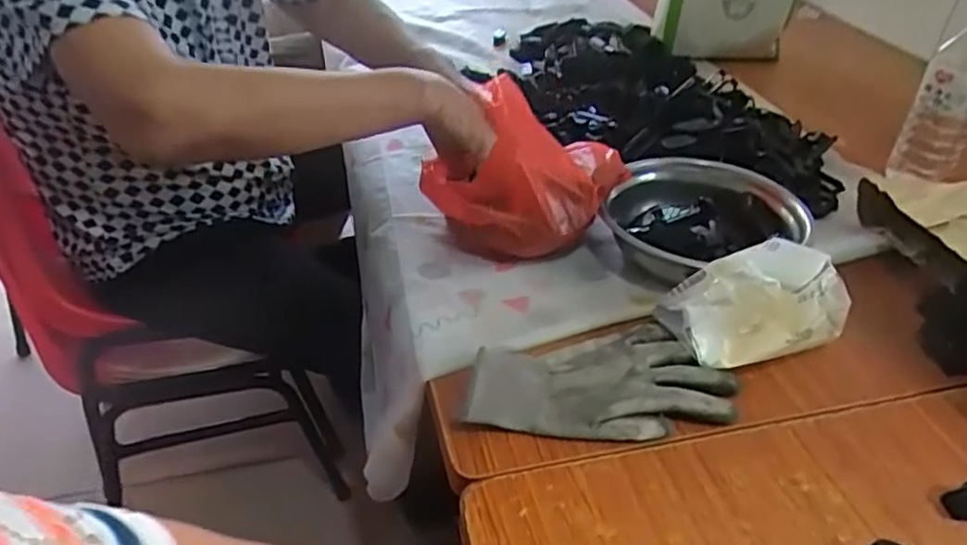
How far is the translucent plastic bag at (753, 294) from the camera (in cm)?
56.0
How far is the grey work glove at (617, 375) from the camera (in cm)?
53.1
